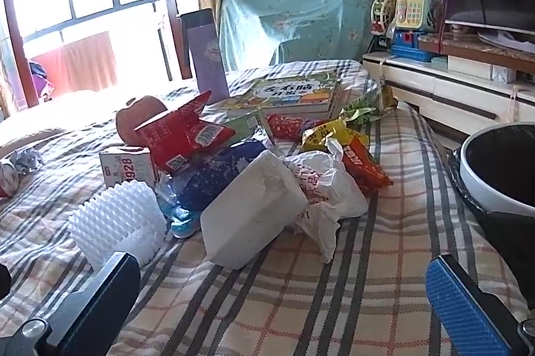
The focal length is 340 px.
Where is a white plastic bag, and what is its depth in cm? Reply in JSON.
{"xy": [333, 195], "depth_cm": 23.4}
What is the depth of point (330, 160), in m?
0.257
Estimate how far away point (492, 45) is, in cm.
114.2
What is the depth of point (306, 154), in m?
0.274
